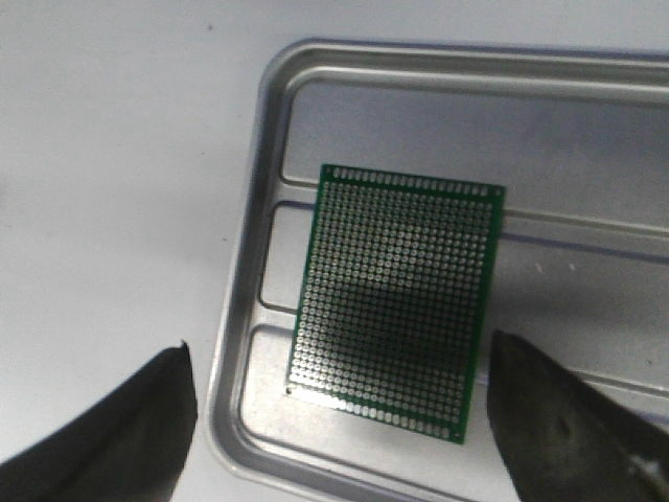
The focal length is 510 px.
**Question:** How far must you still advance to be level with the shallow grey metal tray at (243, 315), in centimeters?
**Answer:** 6.3 centimeters.

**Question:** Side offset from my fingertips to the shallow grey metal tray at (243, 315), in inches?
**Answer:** Left 1.4 inches.

